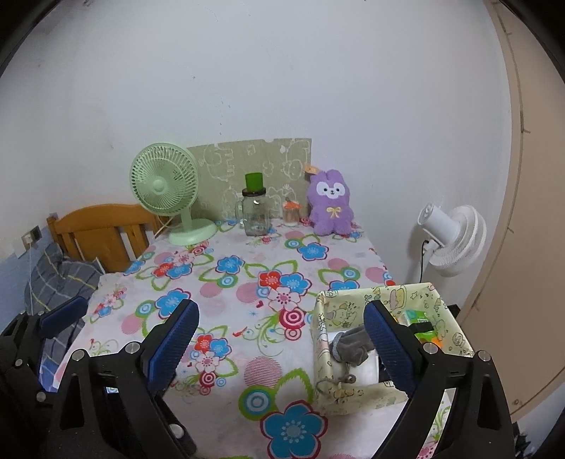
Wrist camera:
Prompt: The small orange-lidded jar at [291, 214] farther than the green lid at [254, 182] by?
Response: 3.7 in, approximately.

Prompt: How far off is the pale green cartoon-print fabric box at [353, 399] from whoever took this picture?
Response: Close to 6.3 in.

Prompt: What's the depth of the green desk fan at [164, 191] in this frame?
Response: The camera is 19.9 in from the green desk fan at [164, 191].

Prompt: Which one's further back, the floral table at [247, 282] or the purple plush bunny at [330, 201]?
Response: The purple plush bunny is more distant.

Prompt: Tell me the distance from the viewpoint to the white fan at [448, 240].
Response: It's roughly 23.8 in from the lens.

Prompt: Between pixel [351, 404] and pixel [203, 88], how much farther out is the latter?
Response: Pixel [203, 88] is 15.5 in farther back.

